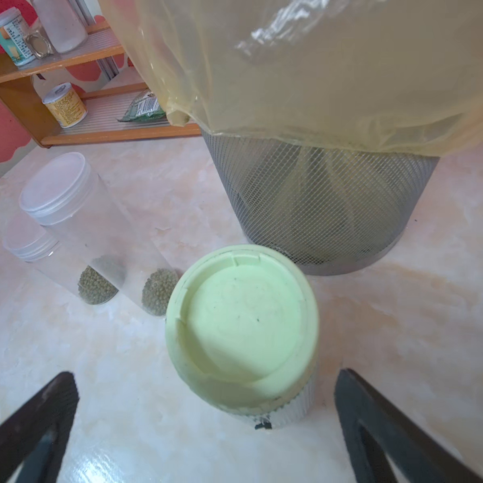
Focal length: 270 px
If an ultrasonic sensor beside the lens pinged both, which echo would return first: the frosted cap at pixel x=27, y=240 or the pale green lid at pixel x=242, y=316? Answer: The pale green lid.
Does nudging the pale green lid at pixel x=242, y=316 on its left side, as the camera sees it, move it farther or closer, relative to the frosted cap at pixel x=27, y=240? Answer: Farther.
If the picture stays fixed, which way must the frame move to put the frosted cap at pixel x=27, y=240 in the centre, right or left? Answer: Left.
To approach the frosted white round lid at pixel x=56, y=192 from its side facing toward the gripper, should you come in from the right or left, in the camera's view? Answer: Right.
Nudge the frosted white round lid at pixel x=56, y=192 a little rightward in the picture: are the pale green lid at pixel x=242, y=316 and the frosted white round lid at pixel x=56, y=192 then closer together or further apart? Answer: Closer together.
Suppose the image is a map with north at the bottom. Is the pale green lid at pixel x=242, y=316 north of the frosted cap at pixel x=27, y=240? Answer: Yes.
